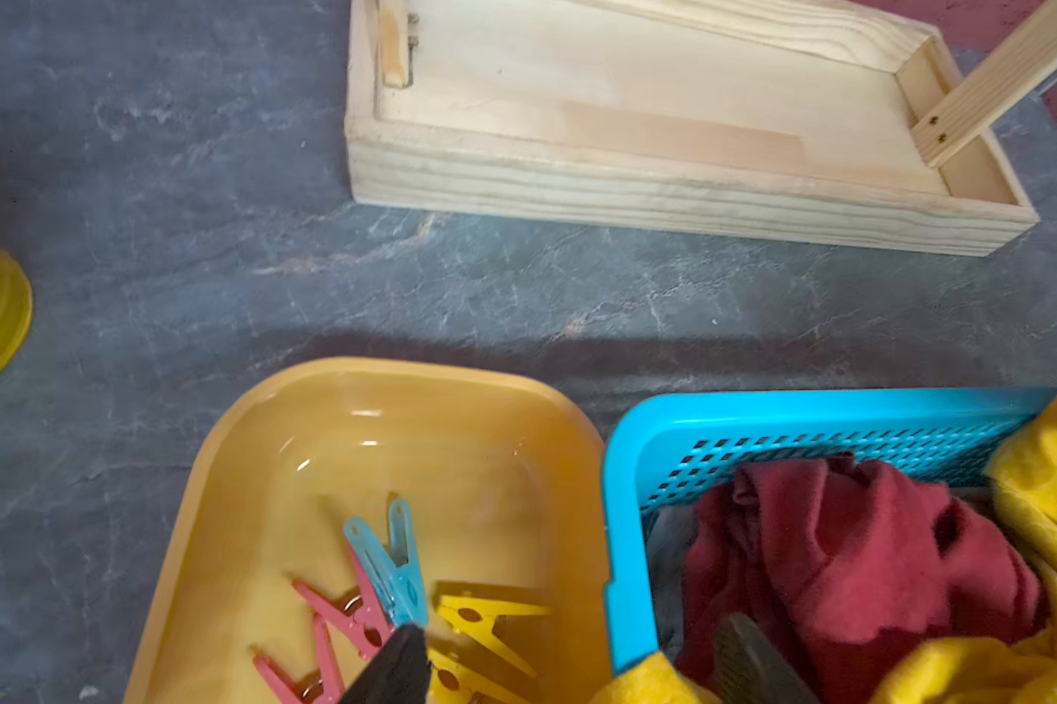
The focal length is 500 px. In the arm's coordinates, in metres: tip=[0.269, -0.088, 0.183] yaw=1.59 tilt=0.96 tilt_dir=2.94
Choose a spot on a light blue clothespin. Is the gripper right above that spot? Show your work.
Light blue clothespin: pixel (393, 570)
Spot straight below the gripper: (474, 633)
Offset right in the image ~ -0.040 m
Offset up in the image ~ 0.025 m
Image right, in the arm's axes = (cos(yaw), sin(yaw)) = (cos(1.59), sin(1.59)) = (-0.019, 1.000)
Image up, in the arm's axes = (-sin(yaw), cos(yaw)) = (-1.000, -0.019)
Move = offset right * image right + offset up * image up = -0.040 * (-0.019, 1.000) + 0.025 * (-1.000, -0.019) = (-0.024, -0.040) m
Target = tip + move = (0.269, -0.088) + (-0.024, -0.040) = (0.245, -0.128) m
Length of the move = sqrt((-0.024)**2 + (-0.040)**2) = 0.047 m
Lined up (within 0.02 m)? 0.047 >= 0.02, so no
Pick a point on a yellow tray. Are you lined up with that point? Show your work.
Yellow tray: pixel (348, 433)
Spot straight below the gripper: (474, 633)
Offset right in the image ~ -0.068 m
Offset up in the image ~ 0.082 m
Image right, in the arm's axes = (cos(yaw), sin(yaw)) = (cos(1.59), sin(1.59)) = (-0.019, 1.000)
Image up, in the arm's axes = (-sin(yaw), cos(yaw)) = (-1.000, -0.019)
Move = offset right * image right + offset up * image up = -0.068 * (-0.019, 1.000) + 0.082 * (-1.000, -0.019) = (-0.081, -0.070) m
Target = tip + move = (0.269, -0.088) + (-0.081, -0.070) = (0.188, -0.158) m
Length of the move = sqrt((-0.081)**2 + (-0.070)**2) = 0.107 m
Lined up (within 0.02 m)? 0.107 >= 0.02, so no
